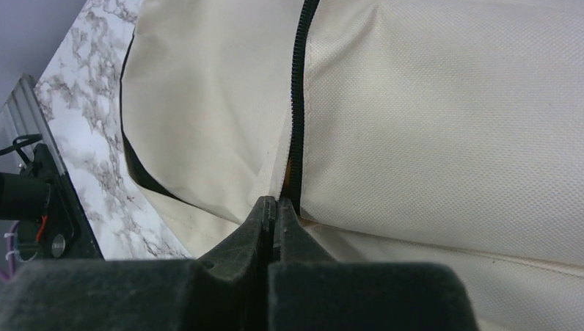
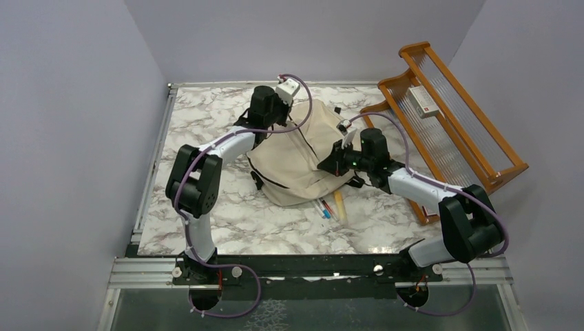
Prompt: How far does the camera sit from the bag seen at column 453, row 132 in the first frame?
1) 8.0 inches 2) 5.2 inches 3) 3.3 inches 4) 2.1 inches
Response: 2) 5.2 inches

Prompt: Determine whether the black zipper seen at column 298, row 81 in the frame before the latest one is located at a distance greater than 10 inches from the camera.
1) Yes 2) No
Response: 2) No

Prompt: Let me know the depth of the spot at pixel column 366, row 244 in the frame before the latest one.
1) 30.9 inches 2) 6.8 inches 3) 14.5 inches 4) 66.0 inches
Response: 2) 6.8 inches

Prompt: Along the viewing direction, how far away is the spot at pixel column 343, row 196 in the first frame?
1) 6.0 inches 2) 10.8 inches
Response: 1) 6.0 inches

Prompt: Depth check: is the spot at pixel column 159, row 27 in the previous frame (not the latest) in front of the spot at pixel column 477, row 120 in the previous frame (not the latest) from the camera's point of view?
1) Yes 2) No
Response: 2) No

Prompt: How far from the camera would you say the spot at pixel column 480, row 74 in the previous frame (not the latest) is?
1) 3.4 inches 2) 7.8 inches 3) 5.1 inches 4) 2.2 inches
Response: 3) 5.1 inches

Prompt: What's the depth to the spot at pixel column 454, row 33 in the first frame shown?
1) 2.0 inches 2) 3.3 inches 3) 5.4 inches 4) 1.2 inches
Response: 3) 5.4 inches

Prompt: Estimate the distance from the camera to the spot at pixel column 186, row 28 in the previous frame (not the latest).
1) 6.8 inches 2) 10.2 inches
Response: 2) 10.2 inches

